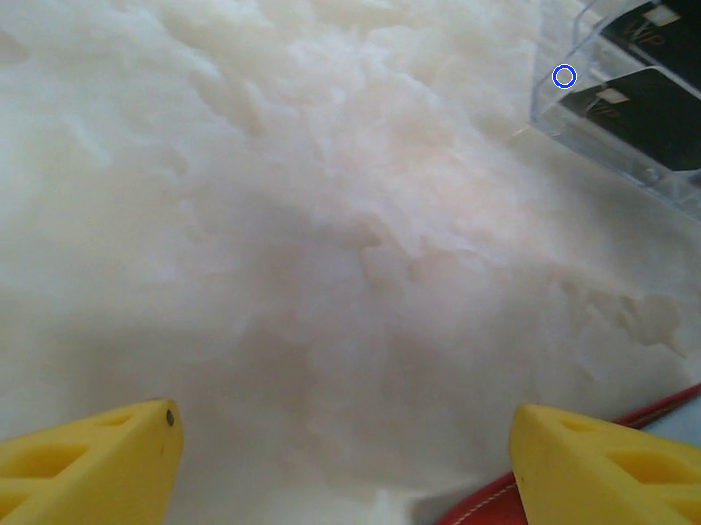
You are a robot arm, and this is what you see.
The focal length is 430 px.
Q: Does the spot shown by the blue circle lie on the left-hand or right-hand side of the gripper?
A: With the gripper as reference, the spot shown by the blue circle sits to the right.
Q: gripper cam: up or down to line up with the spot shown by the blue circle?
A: Pointing the TCP at the spot shown by the blue circle means moving it in the image up.
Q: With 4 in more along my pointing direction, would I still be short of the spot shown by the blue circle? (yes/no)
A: yes
